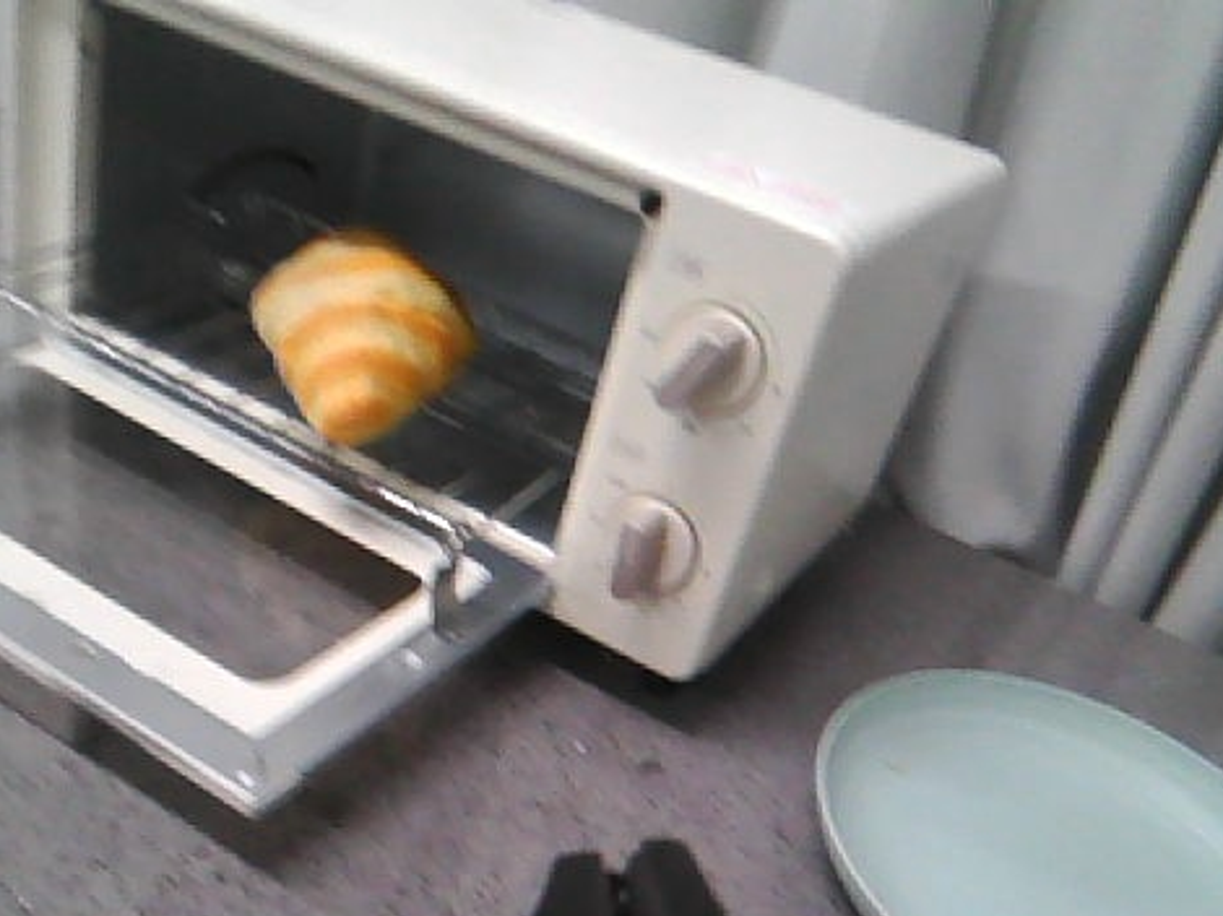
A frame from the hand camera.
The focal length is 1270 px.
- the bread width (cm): 7
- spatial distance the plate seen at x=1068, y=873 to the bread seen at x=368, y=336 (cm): 33
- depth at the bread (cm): 47
